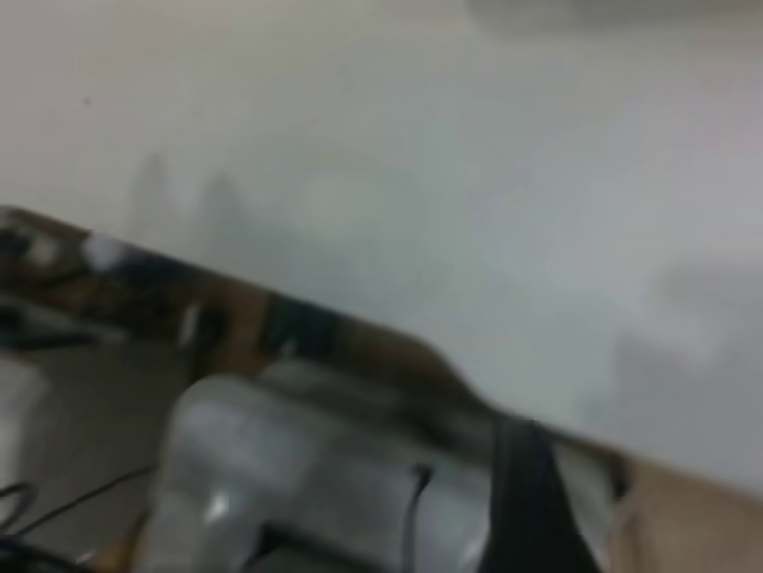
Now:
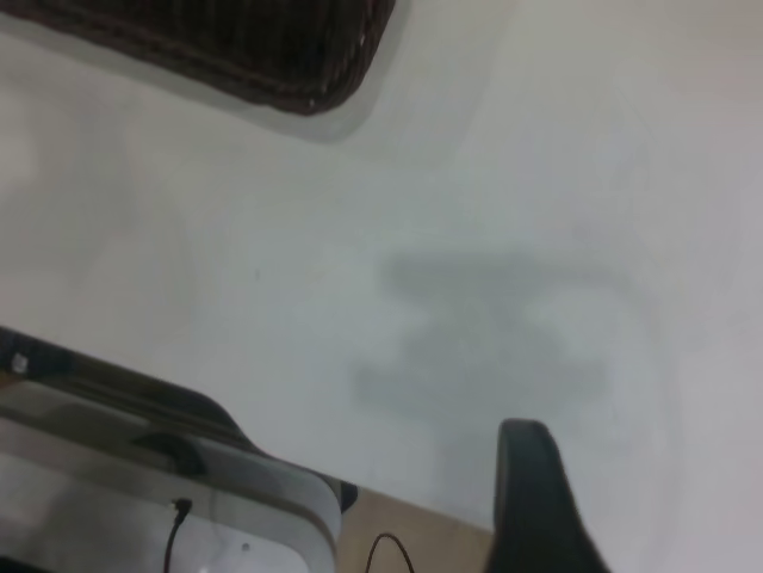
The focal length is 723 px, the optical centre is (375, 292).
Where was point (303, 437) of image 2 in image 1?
[537, 385]
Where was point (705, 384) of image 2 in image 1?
out of view
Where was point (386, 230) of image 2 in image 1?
[627, 124]
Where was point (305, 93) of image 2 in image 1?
out of view
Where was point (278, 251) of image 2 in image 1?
[492, 167]
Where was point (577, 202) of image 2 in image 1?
out of view
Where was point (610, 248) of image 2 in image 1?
out of view
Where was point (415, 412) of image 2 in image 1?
[681, 351]
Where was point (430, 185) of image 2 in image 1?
[684, 57]
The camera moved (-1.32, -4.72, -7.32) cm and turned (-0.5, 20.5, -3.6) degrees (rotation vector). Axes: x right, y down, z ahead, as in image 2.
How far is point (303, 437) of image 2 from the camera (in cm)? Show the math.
In image 1: (537, 385)
Lens distortion: small
Corrected for the turn = (537, 385) rotated by (0.5, -20.5, 3.6) degrees = (269, 379)
Parallax in y = 379 − 437 = -58 px
Pixels from centre = 379 − 292 = 87 px
Depth = (focal length × move down − pixels from centre × move ahead) ÷ parallax = (723 × (-4.72) − 87 × (-7.32)) ÷ (-58) = (-3412.56 − (-636.84)) ÷ (-58) = -2775.72 ÷ (-58) = 47.9 cm
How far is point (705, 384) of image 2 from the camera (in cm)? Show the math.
In image 1: out of view, so can't triangulate
Depth by eye ≈ 48.4 cm
